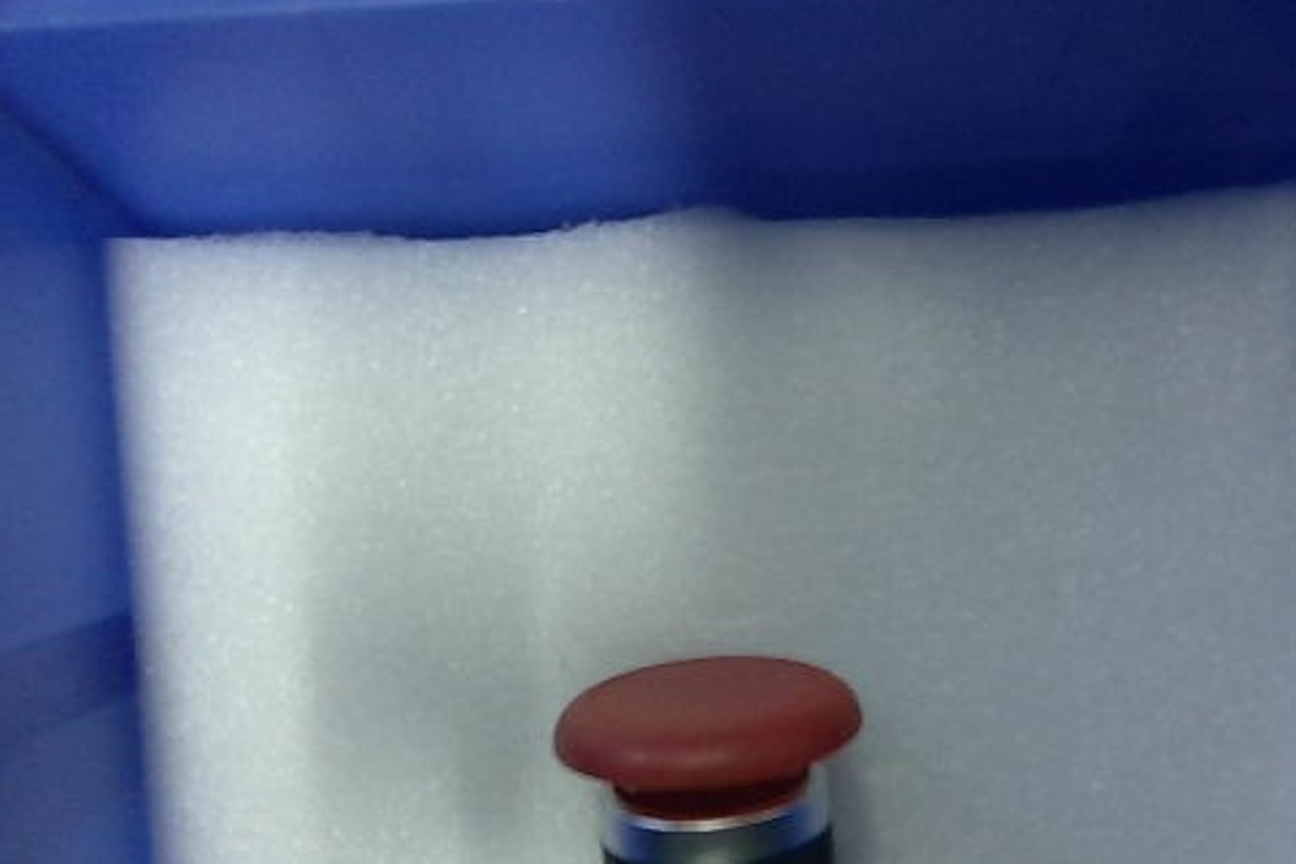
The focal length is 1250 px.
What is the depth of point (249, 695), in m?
0.19
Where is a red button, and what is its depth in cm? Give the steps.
Position in the image: (687, 735)
Edge pixels: (561, 755), (858, 718)
Size in pixels = sqrt((858 - 561)^2 + (755 - 718)^2) = 299 px
True size ≈ 3.8 cm
Distance from the camera = focal length * true size / size in pixels = 1250 * 3.8 / 299 = 15.9 cm
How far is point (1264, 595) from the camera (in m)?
0.19
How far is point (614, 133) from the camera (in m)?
0.17
